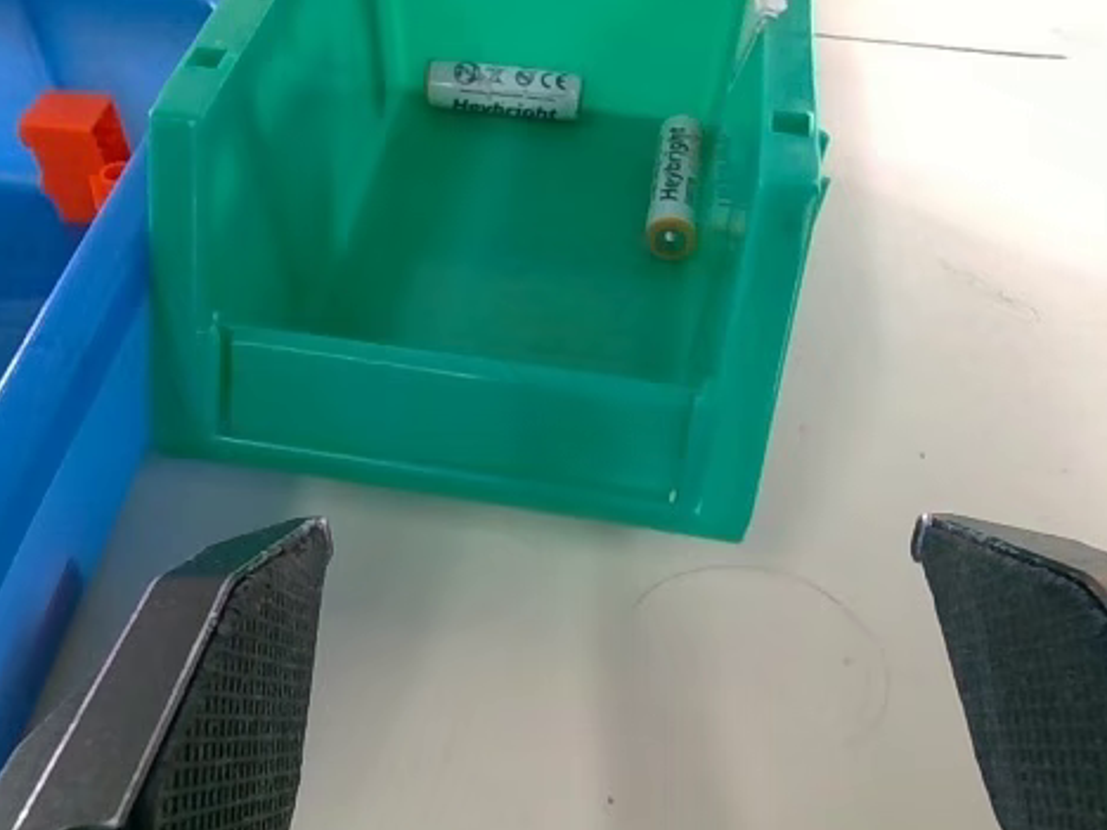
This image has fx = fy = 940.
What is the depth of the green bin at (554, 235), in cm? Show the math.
Actual span ≈ 12.8 cm
Endpoints: (152, 235), (812, 235)
Apparent span = 812 − 152 = 660 px
Distance = focal length × actual span / apparent span = 940 × 12.8 / 660 = 18.2 cm
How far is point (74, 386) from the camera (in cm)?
16.9
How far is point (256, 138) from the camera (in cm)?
20.1
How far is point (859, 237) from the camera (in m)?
0.262
